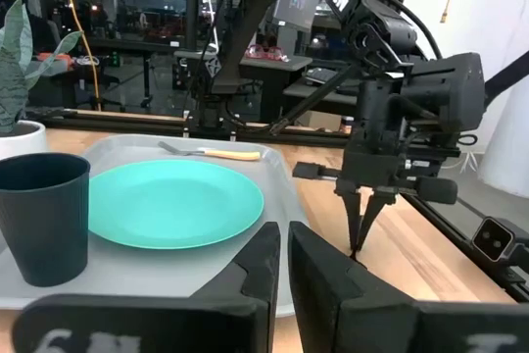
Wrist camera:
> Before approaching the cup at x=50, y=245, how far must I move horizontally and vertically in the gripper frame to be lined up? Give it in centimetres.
18.6 cm to the left and 9.1 cm down
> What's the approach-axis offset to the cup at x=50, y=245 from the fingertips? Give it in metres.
0.140 m
